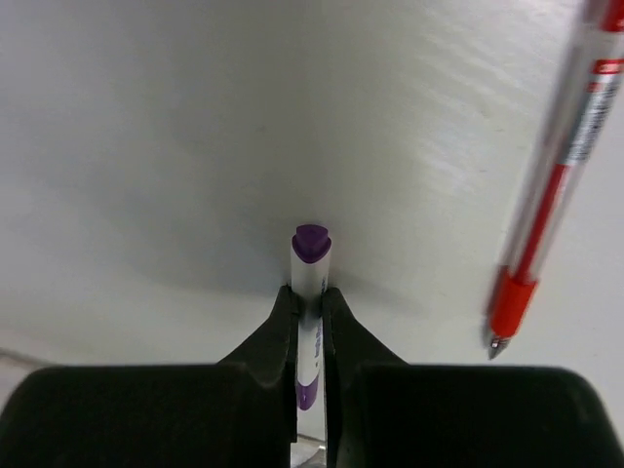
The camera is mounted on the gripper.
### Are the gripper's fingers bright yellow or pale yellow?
Neither, they're black.

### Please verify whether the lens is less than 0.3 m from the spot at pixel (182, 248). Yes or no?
yes

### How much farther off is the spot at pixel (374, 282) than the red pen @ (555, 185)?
Looks like 0.039 m.

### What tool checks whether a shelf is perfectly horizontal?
A spirit level

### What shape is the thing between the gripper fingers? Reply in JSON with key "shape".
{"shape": "thin cylinder"}

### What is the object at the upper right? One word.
Pen

